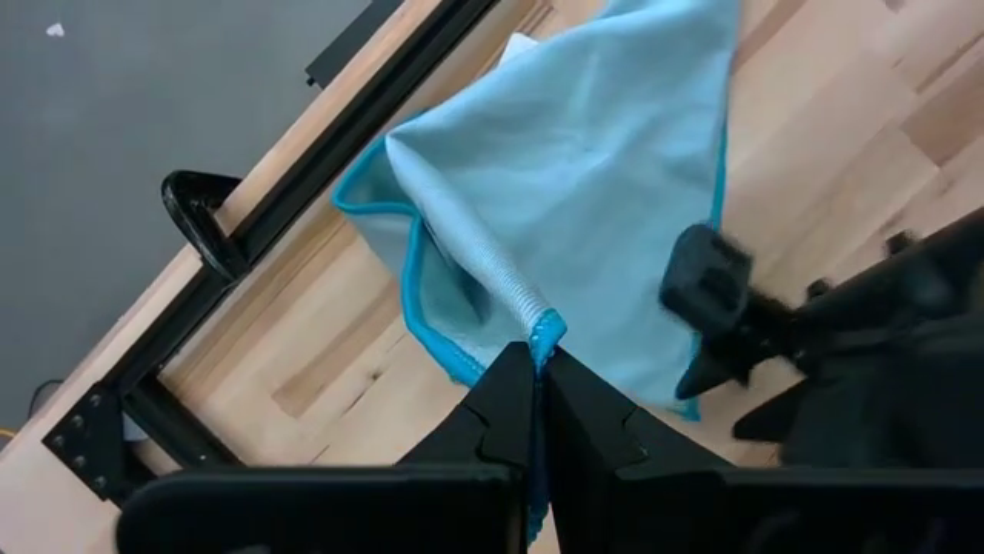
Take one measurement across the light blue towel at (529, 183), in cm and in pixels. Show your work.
Physical span ≈ 23.2 cm
Endpoints: (356, 164), (718, 205)
Span in pixels = sqrt((718 - 356)^2 + (205 - 164)^2) = 364 px
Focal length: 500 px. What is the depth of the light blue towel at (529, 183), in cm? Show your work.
Distance from the camera = focal length * physical span / span in pixels = 500 * 23.2 / 364 = 31.9 cm
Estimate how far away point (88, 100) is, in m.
1.198
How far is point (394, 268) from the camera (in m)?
0.330
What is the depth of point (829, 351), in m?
0.204
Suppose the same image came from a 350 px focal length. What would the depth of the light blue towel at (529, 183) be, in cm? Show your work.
Distance from the camera = focal length * physical span / span in pixels = 350 * 23.2 / 364 = 22.3 cm
